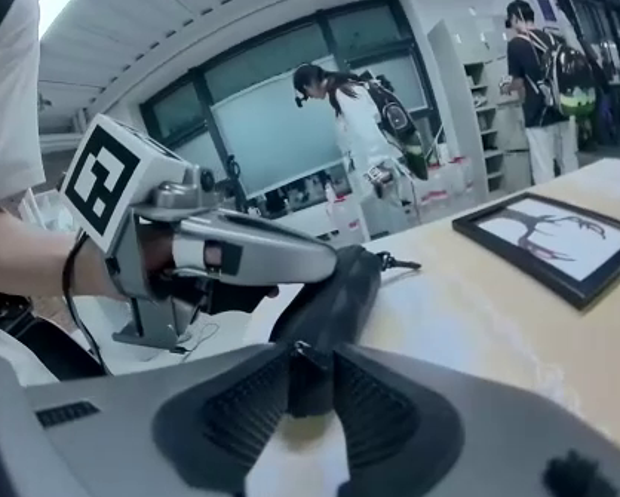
Q1. What depth does the camera see the spot at pixel (295, 132) at?
A1. 2.39 metres

Q2. From where this photo was taken, how far away is the spot at pixel (128, 227)?
A2. 0.10 metres

Q3. Which is closer to where the photo was taken from, the spot at pixel (291, 120) or the spot at pixel (150, 180)?
A3. the spot at pixel (150, 180)

Q4. Estimate, in the real 3D scene, the distance from the spot at pixel (275, 86) to the spot at pixel (343, 39).
A4. 0.97 metres

Q5. Could you work out the distance between the spot at pixel (291, 120) and the spot at pixel (150, 180)?
A5. 2.66 metres

Q6. So how far away from us is the spot at pixel (275, 86) in this picture?
A6. 2.20 metres

Q7. Out of the spot at pixel (343, 39) and the spot at pixel (203, 171), which is closer in?
A7. the spot at pixel (203, 171)

